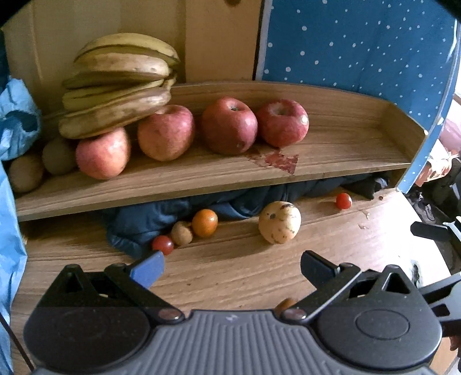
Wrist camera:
[request] For a robot that picked up the blue cloth seen at (x=133, y=226), which way would it carry it to reach the orange seen at (x=205, y=219), left or right in the frame? Return JSON.
[reply] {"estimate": "right"}
[request] With fingers that open to 50mm, is the orange seen at (x=205, y=219) too wide for the gripper to close around it? Return JSON.
[reply] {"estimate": false}
